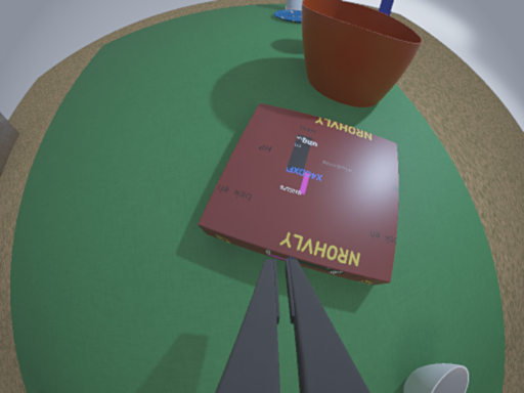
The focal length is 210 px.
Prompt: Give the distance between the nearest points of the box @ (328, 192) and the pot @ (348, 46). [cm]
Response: 7.0

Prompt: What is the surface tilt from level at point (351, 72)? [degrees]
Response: 80

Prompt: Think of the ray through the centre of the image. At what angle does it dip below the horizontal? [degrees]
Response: 64

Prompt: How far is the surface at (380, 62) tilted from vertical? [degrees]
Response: 7

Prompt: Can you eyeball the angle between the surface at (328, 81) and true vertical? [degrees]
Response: 13

